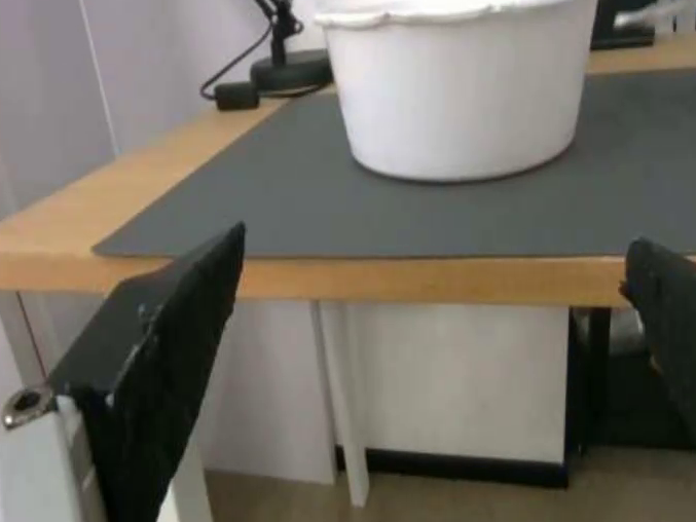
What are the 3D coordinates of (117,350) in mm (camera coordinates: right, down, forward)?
(-39, 11, 89)

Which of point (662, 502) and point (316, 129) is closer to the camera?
point (316, 129)

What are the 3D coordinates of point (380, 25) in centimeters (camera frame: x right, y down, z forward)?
(2.3, -12.0, 33.8)

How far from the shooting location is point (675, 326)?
102 millimetres

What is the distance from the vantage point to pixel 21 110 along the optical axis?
2.901ft

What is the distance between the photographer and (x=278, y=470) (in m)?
1.31

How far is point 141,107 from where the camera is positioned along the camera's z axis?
1085 mm

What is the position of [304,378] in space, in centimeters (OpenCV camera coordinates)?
(-9.8, 20.6, 119.3)

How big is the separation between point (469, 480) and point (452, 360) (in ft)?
0.83

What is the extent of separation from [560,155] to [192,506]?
0.53 m

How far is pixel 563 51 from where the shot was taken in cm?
33.8

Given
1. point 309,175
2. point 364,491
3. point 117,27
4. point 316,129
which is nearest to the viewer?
point 309,175

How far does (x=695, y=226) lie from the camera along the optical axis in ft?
0.90

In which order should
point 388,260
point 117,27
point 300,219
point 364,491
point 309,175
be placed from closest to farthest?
point 388,260 → point 300,219 → point 309,175 → point 117,27 → point 364,491

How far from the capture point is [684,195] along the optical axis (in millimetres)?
304

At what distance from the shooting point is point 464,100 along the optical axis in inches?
13.38

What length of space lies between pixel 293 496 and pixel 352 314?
394 mm

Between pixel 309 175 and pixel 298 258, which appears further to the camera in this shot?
pixel 309 175

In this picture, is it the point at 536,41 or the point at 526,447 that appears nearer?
the point at 536,41

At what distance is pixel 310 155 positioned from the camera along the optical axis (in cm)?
47.9

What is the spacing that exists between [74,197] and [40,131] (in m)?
0.56

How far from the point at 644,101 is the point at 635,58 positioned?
0.649 ft

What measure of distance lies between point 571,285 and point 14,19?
0.96 meters
